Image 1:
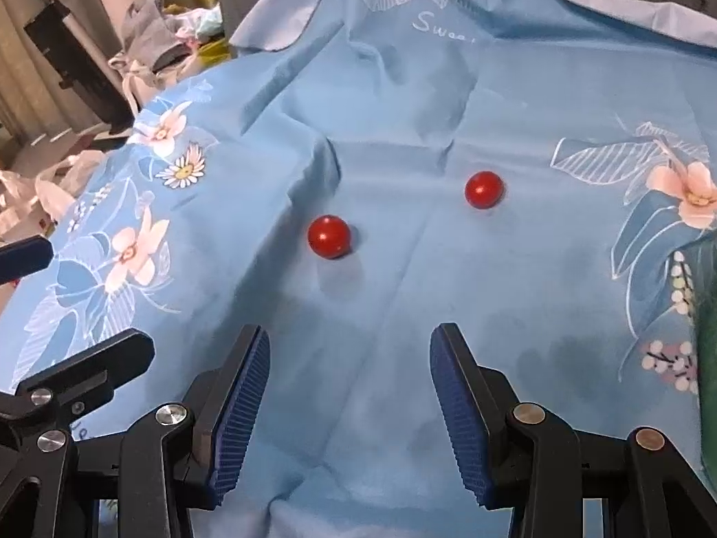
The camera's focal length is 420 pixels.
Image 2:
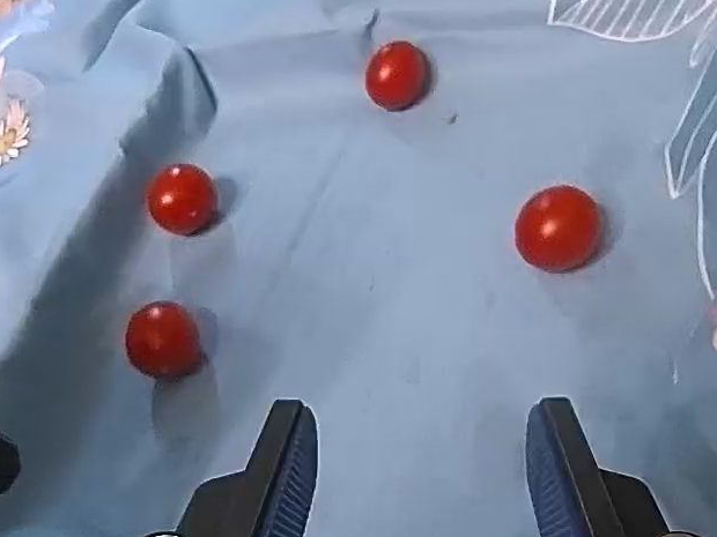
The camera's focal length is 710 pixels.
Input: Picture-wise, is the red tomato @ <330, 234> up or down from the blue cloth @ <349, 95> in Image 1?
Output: Down
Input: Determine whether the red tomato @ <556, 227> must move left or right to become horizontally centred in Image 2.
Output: Left
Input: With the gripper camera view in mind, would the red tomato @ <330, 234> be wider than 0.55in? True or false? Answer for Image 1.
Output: True
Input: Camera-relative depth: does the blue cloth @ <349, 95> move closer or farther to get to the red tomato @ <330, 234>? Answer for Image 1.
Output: Closer
